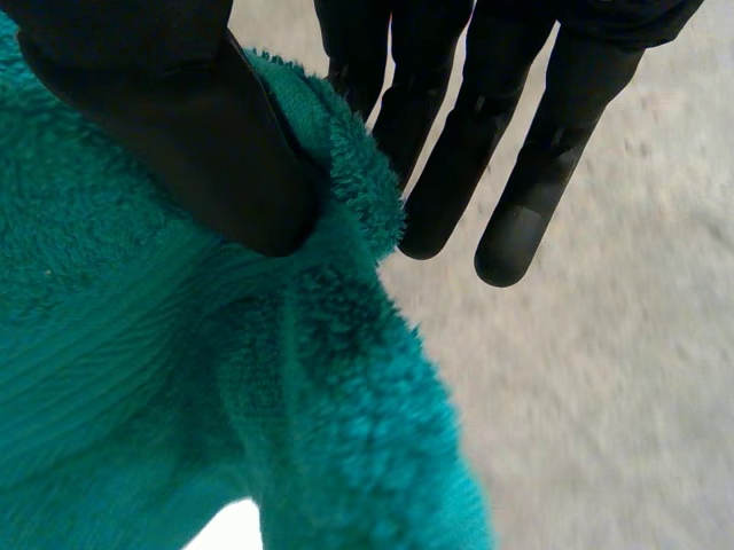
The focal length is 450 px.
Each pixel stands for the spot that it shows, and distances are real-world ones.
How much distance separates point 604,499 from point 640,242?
306 millimetres

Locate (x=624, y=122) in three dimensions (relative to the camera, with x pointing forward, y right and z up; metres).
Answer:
(0.529, 0.309, 0.177)

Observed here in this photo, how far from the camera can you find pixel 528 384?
22.28 inches

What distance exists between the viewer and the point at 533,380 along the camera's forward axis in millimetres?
563

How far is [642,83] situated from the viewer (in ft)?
1.712

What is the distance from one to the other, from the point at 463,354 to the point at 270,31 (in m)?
0.591

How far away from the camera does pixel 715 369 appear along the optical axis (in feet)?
1.621

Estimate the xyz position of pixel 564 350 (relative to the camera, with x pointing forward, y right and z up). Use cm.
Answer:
(55.2, 24.8, -9.7)

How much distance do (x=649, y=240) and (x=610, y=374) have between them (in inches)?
6.44

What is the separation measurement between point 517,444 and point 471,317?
0.167 metres

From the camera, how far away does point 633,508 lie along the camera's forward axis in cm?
52.0

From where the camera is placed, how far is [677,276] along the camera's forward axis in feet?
1.666

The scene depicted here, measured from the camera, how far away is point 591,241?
540 millimetres

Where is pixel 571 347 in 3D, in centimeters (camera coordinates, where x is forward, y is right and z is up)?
(54.9, 25.5, -9.4)

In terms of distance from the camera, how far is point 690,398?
19.81 inches

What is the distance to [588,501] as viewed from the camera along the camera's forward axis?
0.535 meters

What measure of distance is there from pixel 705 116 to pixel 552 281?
24.6 cm

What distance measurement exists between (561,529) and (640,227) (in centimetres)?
37.5
